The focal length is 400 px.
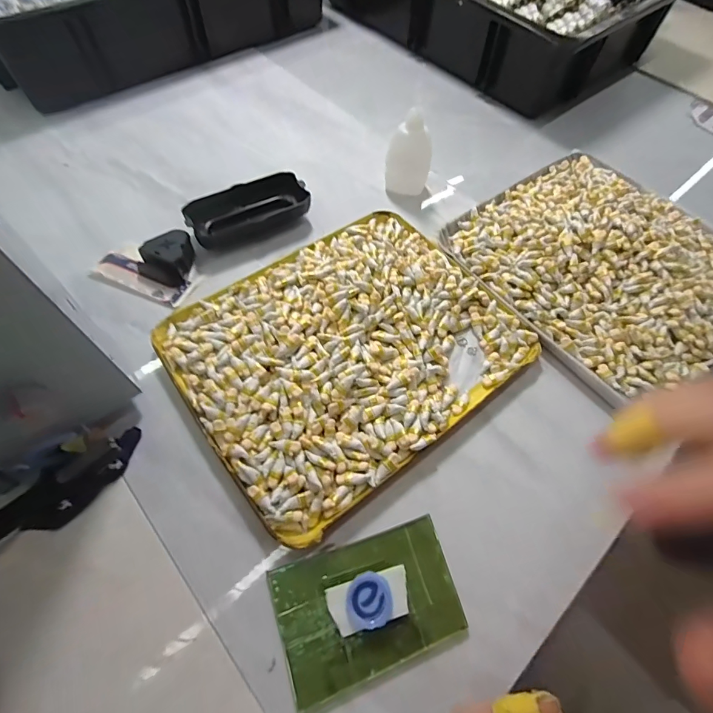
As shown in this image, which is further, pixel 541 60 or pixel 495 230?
pixel 541 60

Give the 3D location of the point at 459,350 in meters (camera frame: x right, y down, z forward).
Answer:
(0.084, -0.005, 0.322)

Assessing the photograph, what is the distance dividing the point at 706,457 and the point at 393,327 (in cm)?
21.5

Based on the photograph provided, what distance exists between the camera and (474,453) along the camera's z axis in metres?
0.282

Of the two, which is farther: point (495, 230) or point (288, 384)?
point (495, 230)

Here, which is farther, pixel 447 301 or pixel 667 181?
pixel 667 181

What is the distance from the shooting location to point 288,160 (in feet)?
1.446

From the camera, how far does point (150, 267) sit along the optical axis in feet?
1.126

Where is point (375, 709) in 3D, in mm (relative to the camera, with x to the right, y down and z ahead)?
(10, 186, 213)

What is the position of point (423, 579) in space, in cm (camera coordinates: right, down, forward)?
(4.0, 13.4, 24.2)

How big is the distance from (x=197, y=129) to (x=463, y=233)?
0.327m

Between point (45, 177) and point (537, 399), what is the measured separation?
20.03 inches

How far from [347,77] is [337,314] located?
385 mm

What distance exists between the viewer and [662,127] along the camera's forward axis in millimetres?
516

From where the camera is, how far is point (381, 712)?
0.212m

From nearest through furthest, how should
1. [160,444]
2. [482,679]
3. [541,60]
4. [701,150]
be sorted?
1. [482,679]
2. [160,444]
3. [541,60]
4. [701,150]

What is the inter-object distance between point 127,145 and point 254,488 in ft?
1.331

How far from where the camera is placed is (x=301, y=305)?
12.31 inches

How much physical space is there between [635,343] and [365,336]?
0.215 metres

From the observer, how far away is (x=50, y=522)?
25.1cm

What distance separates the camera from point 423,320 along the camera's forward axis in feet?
1.054

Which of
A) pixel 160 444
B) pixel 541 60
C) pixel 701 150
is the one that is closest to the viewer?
pixel 160 444

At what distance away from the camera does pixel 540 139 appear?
462mm
